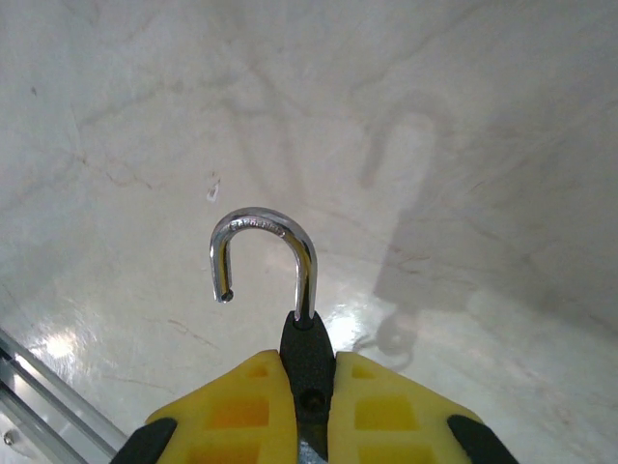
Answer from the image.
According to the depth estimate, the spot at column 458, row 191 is 4.6in from the camera.
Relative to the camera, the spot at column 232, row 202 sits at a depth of 6.2in.
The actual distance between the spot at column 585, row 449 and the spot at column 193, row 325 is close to 6.1in.
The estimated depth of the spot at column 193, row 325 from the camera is 7.1in.
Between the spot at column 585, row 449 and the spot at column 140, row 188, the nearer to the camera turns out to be the spot at column 585, row 449.
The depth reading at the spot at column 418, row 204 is 4.8in.
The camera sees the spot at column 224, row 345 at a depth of 6.8in.
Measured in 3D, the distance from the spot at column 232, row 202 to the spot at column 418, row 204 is 3.0in.
